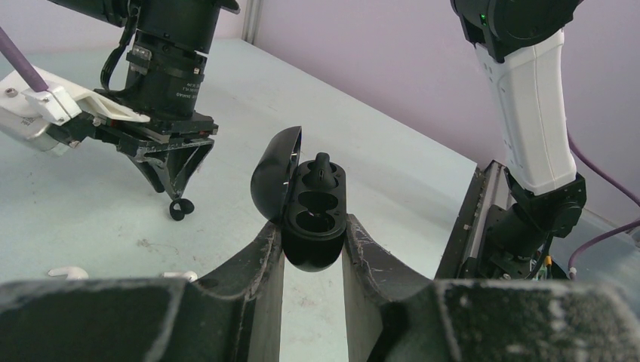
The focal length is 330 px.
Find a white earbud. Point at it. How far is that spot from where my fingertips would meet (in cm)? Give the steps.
Where the fingertips would meet: at (316, 220), depth ≈ 14.9 cm
White earbud: at (65, 271), depth ≈ 26.8 cm
Ahead = object depth - fingertip depth = 26.8 - 14.9 = 11.9 cm
Right of the fingertips ≈ -21.2 cm
Down from the fingertips ≈ 5.7 cm
Distance = √(ahead² + right² + down²) = √(11.9² + (-21.2)² + 5.7²) = 25.0 cm
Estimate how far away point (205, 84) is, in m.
0.623
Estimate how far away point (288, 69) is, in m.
0.820
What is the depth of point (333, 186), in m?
0.137
